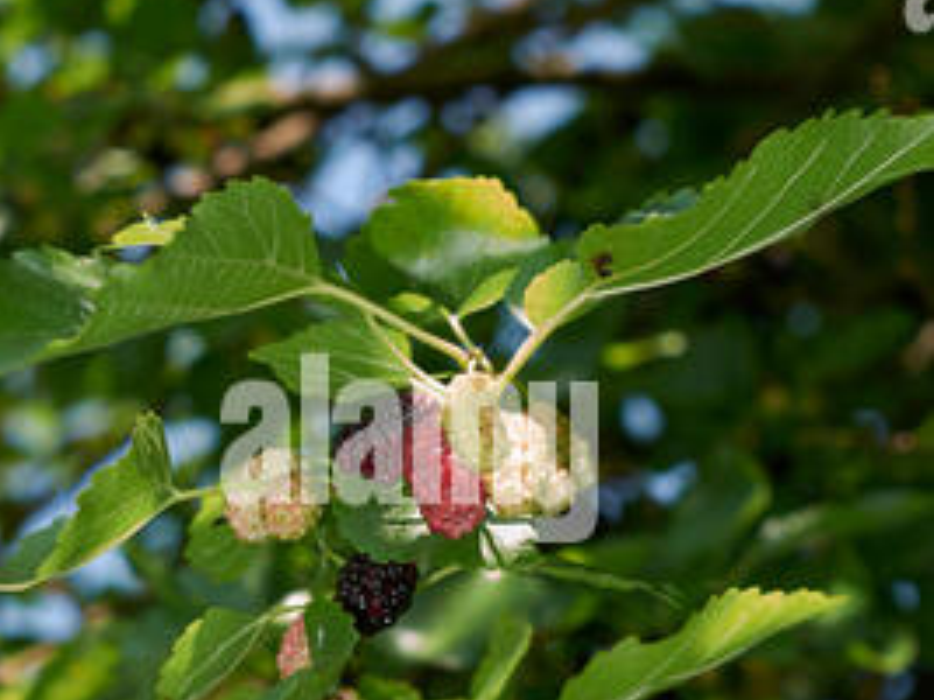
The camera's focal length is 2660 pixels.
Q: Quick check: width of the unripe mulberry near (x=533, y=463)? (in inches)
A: Close to 0.5 inches.
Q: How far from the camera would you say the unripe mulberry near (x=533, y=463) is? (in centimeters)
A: Around 39.8 centimeters.
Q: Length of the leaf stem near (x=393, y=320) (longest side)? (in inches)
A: close to 1.0 inches
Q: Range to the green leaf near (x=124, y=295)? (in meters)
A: 0.378 meters from the camera.
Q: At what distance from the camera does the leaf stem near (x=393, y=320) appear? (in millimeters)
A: 402 millimeters or so.
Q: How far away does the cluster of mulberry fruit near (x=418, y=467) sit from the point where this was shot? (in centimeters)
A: 40.0 centimeters from the camera.
